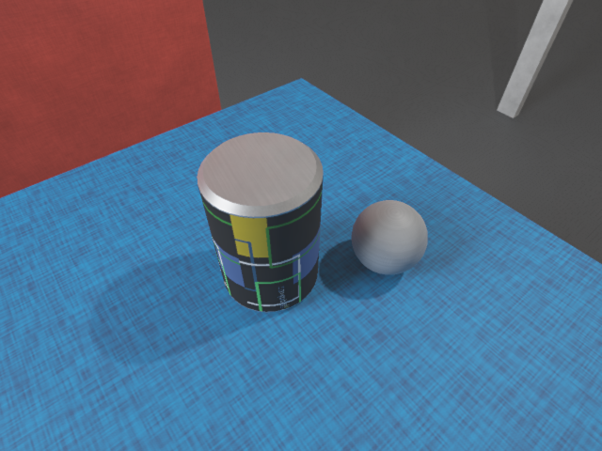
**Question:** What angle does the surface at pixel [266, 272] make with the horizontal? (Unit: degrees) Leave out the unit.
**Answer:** 90

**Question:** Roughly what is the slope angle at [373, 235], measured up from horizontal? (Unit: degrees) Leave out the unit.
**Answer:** 48

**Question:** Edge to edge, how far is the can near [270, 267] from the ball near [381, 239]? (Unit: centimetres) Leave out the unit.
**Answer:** 2.6

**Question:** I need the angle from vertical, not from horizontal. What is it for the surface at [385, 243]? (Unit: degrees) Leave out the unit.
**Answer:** 38

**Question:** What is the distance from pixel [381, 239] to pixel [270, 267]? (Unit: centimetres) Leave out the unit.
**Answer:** 8.2

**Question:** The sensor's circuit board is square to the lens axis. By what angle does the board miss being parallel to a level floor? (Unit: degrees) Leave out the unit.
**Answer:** 42

